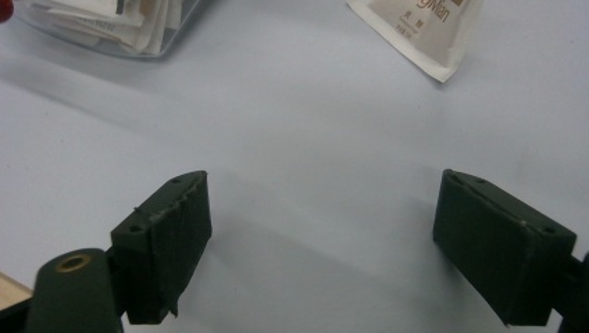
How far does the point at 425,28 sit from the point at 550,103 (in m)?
0.06

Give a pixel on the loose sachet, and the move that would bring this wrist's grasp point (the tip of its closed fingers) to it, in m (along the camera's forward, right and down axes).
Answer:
(417, 27), offset (0.025, 0.047, -0.070)

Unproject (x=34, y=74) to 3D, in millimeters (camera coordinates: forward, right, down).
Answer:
(143, -124, -44)

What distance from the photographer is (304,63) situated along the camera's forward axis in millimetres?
139

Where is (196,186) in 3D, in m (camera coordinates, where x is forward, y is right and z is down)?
(0.081, -0.026, 0.005)

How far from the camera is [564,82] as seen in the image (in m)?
0.13

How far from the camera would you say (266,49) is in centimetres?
14.4

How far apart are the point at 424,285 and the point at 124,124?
132mm

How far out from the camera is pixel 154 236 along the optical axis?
0.202 ft

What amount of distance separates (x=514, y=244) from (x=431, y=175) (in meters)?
0.05

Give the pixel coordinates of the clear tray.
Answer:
[149,45]

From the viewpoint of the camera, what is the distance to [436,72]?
0.13 metres

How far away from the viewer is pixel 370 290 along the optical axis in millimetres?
98

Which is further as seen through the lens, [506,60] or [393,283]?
[506,60]

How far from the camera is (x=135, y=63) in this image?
14.3 cm

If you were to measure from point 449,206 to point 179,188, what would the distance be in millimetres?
72

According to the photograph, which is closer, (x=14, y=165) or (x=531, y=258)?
(x=531, y=258)

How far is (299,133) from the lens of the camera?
0.404ft

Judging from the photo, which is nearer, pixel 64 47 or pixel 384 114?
pixel 384 114
